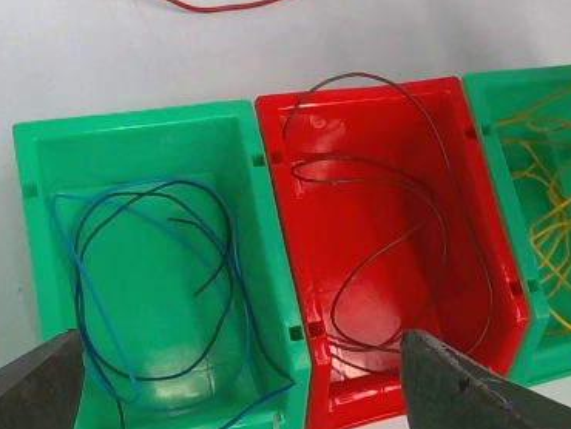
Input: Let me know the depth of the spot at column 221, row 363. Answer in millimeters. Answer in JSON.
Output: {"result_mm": 346}
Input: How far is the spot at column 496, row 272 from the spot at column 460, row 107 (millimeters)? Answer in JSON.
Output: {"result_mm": 96}
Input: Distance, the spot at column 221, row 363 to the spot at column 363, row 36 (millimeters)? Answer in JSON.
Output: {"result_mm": 248}
